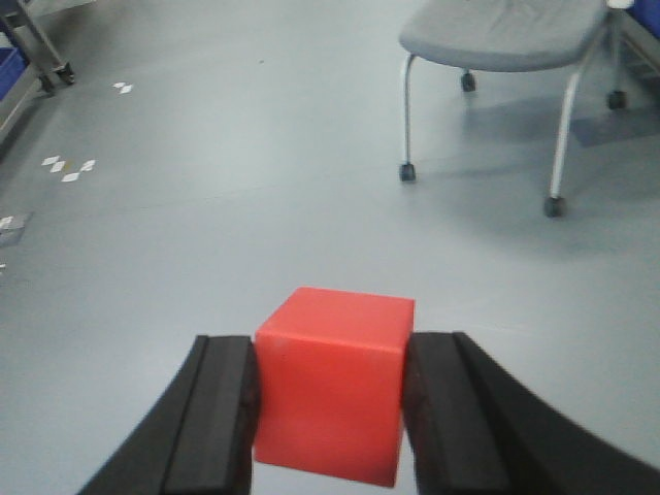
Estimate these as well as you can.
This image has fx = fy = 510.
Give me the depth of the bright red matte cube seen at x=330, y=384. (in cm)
11.3

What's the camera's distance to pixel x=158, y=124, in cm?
220.2

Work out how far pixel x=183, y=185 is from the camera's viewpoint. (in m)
1.845

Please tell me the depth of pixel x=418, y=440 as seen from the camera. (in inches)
4.1

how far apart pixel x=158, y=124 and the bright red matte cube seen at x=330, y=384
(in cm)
227.0

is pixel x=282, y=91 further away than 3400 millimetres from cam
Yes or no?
No

